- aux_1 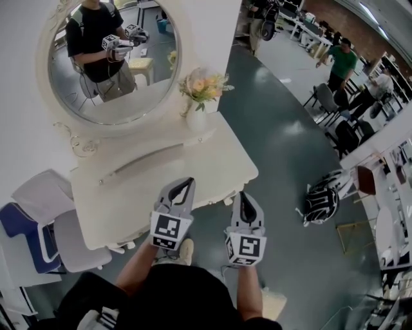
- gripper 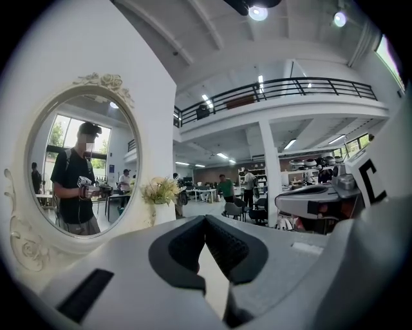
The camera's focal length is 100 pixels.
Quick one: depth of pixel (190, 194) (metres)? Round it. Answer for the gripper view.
6.3 m
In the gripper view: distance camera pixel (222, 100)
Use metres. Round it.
2.8 m
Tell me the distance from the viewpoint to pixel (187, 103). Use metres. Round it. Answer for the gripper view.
4.0 m
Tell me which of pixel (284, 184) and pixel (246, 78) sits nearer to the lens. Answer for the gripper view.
pixel (284, 184)
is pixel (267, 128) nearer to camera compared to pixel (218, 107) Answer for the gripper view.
yes
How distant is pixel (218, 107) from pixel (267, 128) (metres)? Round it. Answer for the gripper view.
1.7 m
